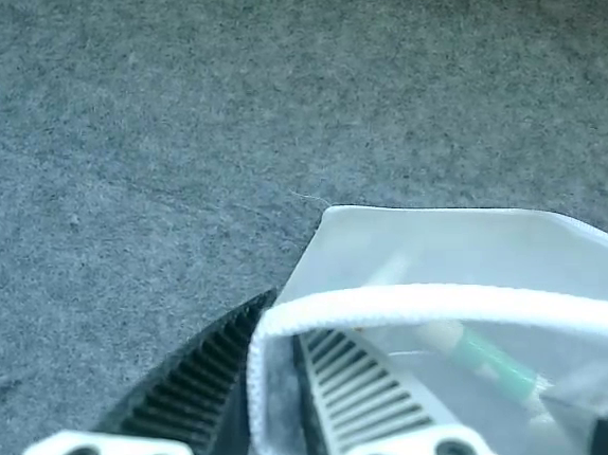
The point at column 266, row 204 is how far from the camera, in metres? 0.280 metres
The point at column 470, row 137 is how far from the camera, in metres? 0.291 metres
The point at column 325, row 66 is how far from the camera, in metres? 0.293 metres
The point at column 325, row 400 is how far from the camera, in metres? 0.089 metres
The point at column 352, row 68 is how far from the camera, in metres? 0.294 metres
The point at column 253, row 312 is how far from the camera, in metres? 0.120 metres
